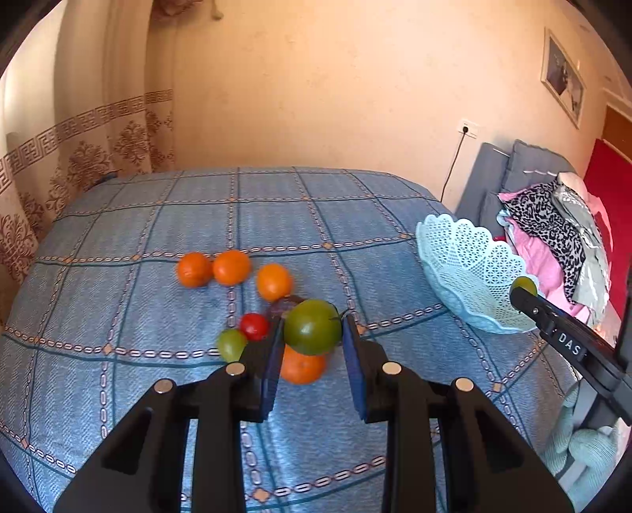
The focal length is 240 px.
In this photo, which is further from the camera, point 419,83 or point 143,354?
point 419,83

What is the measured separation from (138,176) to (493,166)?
1.728m

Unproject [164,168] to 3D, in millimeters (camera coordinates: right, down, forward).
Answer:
(-655, -409, 872)

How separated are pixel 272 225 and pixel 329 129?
871 millimetres

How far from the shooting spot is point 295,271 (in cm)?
28.0

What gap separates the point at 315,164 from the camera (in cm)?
109.6

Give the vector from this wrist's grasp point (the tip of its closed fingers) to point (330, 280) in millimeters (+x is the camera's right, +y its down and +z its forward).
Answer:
(20, -12, 145)

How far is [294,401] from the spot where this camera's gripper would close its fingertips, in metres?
0.089

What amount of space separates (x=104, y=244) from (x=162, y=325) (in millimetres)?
176

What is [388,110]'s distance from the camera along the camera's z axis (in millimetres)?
961

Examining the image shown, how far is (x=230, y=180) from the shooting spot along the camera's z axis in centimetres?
42.8

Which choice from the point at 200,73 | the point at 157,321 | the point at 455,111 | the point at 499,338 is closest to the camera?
the point at 157,321

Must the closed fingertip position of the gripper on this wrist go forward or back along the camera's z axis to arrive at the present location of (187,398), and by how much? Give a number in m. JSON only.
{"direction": "back", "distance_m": 0.068}

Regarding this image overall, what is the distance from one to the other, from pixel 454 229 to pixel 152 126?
1.078m

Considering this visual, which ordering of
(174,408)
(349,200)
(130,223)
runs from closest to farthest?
1. (174,408)
2. (130,223)
3. (349,200)

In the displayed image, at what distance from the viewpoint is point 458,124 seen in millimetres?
1033

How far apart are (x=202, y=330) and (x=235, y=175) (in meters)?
0.349

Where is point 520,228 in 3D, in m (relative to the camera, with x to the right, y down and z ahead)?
(1.179, -0.187, 1.002)

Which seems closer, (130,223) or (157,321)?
(157,321)

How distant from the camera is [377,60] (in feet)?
2.567

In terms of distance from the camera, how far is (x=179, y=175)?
0.425 meters

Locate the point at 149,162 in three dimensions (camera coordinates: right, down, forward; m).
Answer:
(-0.505, -0.304, 0.580)

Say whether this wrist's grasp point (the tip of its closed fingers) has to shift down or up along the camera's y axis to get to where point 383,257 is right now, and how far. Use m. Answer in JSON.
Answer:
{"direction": "up", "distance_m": 0.040}

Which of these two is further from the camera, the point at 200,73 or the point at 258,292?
the point at 200,73

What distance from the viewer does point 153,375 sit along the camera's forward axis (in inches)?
6.16

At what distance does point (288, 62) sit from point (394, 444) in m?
1.122

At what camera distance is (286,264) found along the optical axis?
285mm
